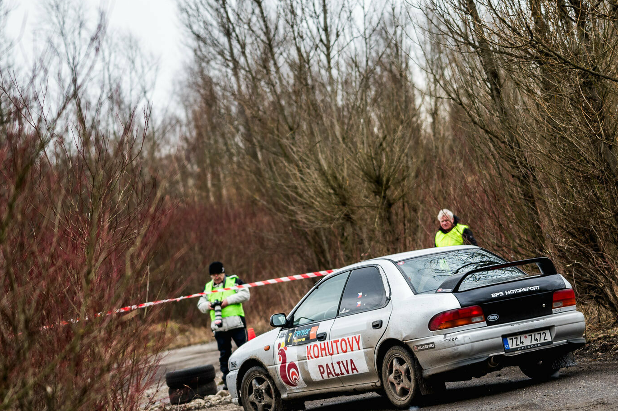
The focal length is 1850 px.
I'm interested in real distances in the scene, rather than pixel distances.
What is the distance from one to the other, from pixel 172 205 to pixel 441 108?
41304 mm

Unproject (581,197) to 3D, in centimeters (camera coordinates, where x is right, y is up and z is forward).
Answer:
(361, 10, 2449)

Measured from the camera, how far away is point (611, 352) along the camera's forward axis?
72.4 ft

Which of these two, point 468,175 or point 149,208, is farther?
point 468,175

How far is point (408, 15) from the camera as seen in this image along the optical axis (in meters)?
29.8

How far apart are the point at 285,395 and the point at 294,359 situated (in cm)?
56

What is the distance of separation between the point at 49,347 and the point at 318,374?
956cm

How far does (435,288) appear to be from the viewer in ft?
59.8

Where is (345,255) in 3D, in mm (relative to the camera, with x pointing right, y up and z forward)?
(1019, -1381, 51131)

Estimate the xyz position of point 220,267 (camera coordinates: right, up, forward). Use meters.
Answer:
(-1.34, -0.93, 28.00)

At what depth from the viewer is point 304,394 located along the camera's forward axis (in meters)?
20.4

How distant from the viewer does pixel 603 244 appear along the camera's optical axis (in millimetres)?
24615

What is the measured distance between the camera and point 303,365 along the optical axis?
20179 millimetres

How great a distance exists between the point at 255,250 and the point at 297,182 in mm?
23184

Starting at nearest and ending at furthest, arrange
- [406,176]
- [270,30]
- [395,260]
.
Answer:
[395,260], [406,176], [270,30]

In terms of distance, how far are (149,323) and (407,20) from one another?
3087 cm

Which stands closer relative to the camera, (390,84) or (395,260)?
(395,260)

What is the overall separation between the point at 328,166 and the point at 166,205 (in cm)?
2844

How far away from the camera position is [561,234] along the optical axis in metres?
25.4

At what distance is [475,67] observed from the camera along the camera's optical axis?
2827 centimetres

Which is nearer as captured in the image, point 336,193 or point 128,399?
point 128,399

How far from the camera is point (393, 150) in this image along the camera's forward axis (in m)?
44.0

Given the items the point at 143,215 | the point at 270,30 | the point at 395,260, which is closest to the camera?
the point at 143,215
